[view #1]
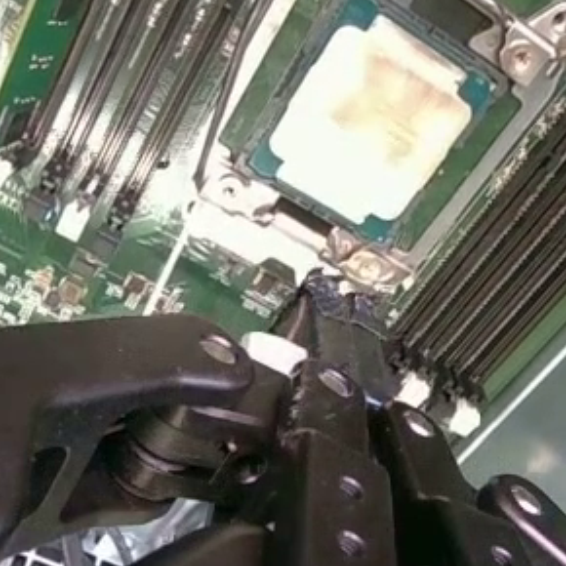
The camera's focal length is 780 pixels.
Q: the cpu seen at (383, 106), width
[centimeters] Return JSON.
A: {"value_cm": 4.3}
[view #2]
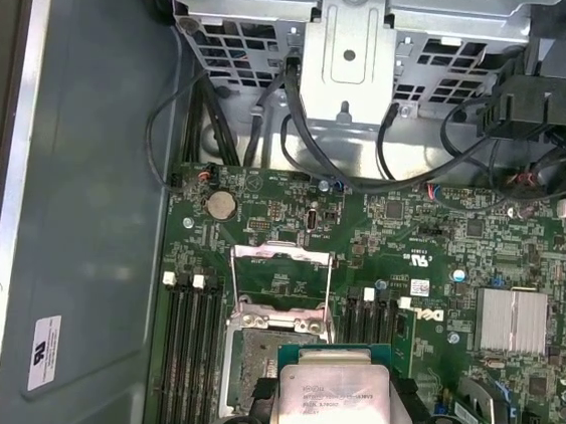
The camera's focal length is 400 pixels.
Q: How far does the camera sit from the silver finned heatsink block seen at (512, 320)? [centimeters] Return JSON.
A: {"value_cm": 26.8}
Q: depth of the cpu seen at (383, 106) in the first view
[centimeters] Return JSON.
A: {"value_cm": 20.2}
